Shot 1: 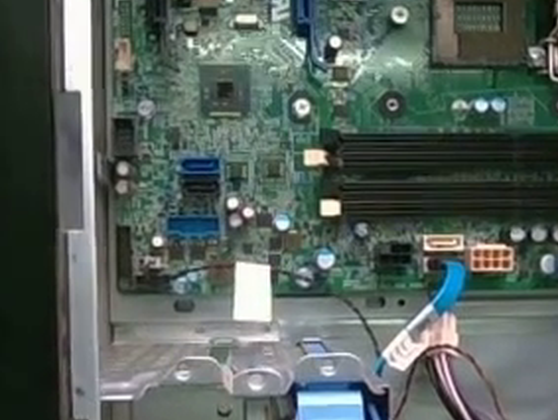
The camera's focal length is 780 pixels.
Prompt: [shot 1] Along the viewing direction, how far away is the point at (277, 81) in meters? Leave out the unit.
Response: 0.337

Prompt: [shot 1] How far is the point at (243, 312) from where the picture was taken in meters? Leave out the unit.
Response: 0.312

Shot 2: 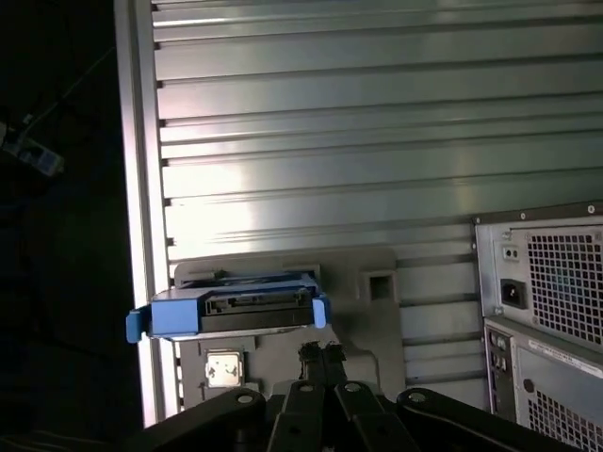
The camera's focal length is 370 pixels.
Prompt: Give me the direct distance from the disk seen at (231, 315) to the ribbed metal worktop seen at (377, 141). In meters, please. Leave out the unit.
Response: 0.242

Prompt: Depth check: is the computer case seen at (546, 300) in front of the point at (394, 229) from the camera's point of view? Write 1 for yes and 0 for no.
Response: 1

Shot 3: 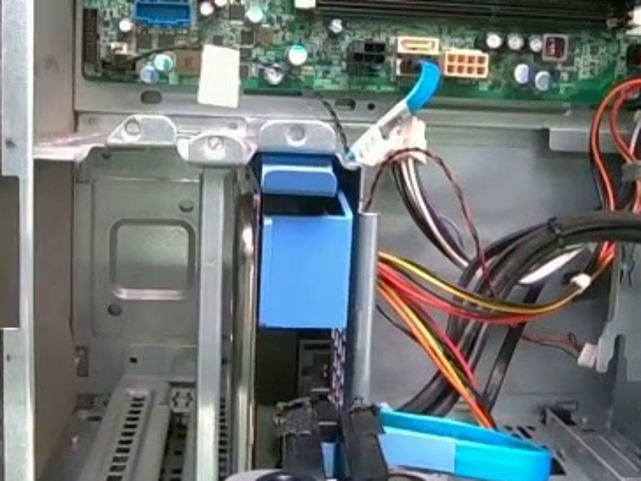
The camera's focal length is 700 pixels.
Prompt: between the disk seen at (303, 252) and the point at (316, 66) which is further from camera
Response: point at (316, 66)

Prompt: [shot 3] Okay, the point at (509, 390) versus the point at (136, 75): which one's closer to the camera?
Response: point at (136, 75)

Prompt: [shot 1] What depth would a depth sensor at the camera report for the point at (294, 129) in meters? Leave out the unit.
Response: 0.336

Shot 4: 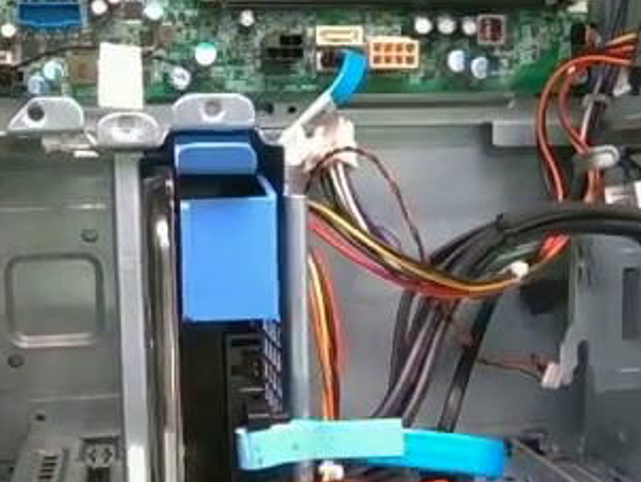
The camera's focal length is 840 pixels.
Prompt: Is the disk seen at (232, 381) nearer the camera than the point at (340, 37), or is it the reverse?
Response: disk seen at (232, 381)

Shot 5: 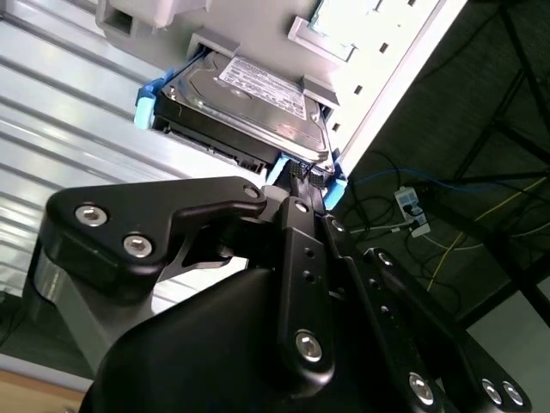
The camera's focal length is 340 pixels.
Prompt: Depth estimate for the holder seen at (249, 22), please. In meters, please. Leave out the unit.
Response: 0.276

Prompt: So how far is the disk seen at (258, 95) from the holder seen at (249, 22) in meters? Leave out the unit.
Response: 0.103

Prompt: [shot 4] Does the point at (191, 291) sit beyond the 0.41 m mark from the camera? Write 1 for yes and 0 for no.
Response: 0

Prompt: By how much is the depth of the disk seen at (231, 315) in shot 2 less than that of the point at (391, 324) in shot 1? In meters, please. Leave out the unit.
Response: 0.124

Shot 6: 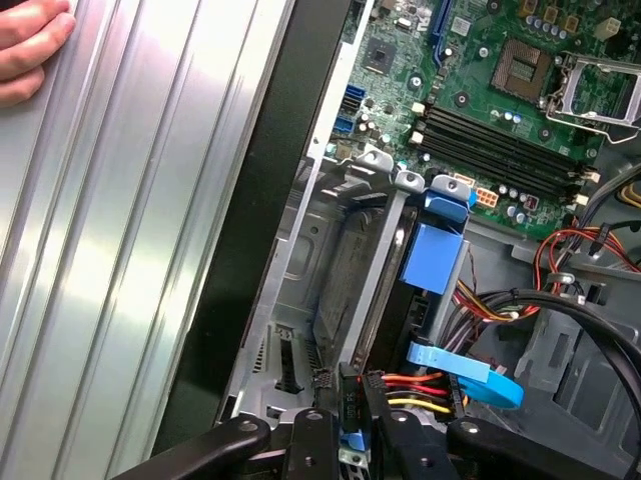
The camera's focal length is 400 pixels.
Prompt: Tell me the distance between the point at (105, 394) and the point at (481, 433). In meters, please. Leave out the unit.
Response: 0.321

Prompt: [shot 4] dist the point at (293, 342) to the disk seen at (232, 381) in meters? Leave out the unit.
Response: 0.017

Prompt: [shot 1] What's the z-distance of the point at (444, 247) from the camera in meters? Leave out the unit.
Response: 0.329

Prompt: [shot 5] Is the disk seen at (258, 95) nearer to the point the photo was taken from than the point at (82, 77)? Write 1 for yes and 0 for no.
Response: 1

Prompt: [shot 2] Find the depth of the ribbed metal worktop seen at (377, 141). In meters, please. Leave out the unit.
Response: 0.375

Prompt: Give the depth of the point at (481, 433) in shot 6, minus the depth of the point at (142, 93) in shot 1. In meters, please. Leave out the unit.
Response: -0.233

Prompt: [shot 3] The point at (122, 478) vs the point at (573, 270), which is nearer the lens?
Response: point at (122, 478)

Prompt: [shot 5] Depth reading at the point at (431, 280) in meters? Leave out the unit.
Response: 1.492

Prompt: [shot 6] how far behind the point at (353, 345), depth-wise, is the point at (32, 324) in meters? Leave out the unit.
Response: 0.137

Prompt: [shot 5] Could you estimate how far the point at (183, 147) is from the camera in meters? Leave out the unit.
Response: 0.347

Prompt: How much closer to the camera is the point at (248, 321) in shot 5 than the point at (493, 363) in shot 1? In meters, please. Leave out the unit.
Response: 0.269

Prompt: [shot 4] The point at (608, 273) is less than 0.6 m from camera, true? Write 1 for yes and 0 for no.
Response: 1

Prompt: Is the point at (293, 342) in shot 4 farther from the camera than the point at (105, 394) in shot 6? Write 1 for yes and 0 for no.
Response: 0

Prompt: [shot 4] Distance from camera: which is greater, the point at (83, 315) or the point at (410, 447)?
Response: point at (83, 315)

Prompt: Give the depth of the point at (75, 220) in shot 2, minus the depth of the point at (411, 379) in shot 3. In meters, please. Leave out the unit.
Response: 0.814

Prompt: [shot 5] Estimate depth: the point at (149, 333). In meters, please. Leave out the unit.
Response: 0.060

